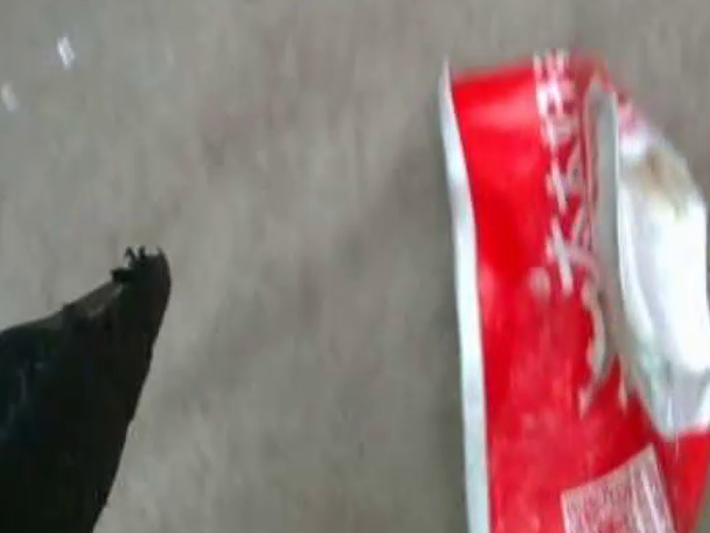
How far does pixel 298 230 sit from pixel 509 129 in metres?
0.097

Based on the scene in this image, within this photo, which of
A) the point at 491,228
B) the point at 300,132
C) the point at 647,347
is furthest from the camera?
the point at 300,132

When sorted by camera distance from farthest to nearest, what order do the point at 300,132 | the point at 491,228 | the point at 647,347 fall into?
the point at 300,132
the point at 491,228
the point at 647,347

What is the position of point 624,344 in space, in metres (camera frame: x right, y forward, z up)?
(0.092, 0.221, -0.020)

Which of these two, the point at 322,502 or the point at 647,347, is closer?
the point at 647,347

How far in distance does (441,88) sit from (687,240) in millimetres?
115

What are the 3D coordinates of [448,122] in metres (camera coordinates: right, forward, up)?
(0.039, 0.278, 0.046)

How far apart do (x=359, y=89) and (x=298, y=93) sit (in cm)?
2.9

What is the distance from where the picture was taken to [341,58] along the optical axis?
0.317m

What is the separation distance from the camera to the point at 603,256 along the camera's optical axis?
23.4 cm

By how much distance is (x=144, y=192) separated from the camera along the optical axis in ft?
1.040

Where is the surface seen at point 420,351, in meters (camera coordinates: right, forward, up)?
(0.027, 0.269, -0.026)

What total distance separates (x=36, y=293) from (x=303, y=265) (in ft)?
0.416

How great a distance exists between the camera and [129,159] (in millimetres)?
324

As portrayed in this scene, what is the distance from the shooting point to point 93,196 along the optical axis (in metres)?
0.322

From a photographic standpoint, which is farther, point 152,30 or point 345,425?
point 152,30

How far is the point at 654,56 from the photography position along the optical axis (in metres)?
0.285

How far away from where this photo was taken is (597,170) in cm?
24.3

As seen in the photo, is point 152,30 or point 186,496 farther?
point 152,30

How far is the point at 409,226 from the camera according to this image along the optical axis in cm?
28.5

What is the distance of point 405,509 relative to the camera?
0.252 meters

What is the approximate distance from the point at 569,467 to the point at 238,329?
143mm

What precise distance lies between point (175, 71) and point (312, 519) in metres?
0.180
